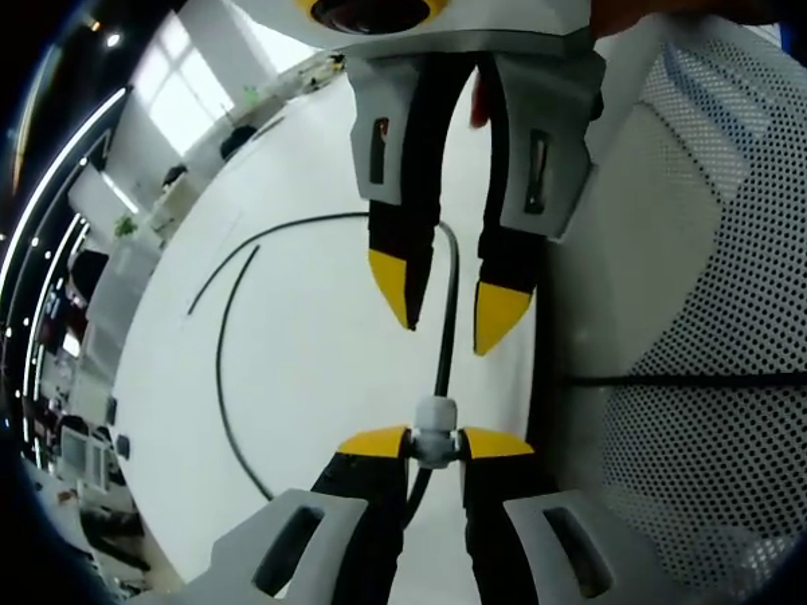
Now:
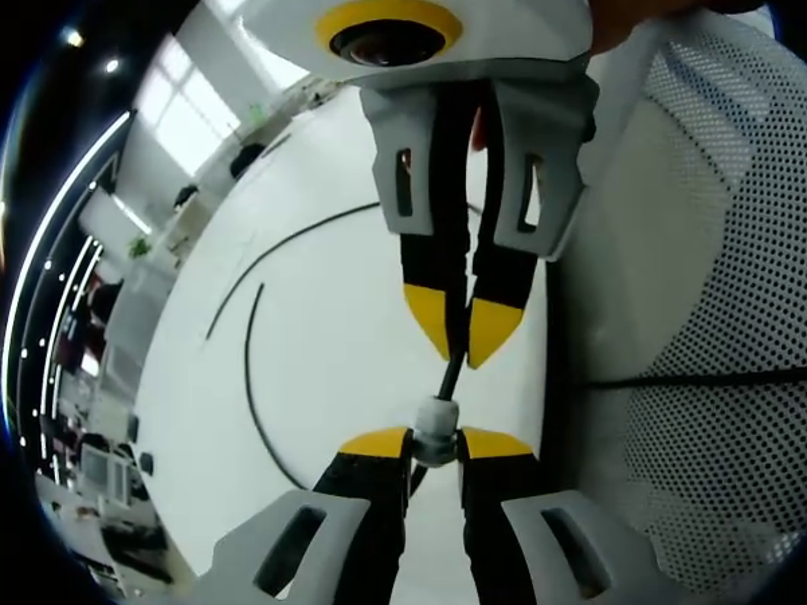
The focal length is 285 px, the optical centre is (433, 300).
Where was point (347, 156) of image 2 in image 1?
[338, 143]
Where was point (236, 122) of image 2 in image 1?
[230, 104]
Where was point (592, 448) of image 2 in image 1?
[575, 448]
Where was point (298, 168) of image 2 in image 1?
[289, 152]
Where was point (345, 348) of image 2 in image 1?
[326, 336]
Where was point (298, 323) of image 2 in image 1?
[279, 309]
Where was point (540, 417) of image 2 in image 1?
[523, 415]
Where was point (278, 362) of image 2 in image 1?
[257, 348]
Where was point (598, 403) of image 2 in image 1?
[581, 403]
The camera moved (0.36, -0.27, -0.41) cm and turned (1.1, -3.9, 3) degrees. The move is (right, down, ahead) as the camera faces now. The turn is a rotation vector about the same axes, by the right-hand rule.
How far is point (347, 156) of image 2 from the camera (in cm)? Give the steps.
In image 1: (338, 143)
Lens distortion: too large to triangulate
Depth ≈ 53.2 cm
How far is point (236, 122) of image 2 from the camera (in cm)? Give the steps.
In image 1: (230, 104)
Lens distortion: too large to triangulate
Depth ≈ 207.4 cm
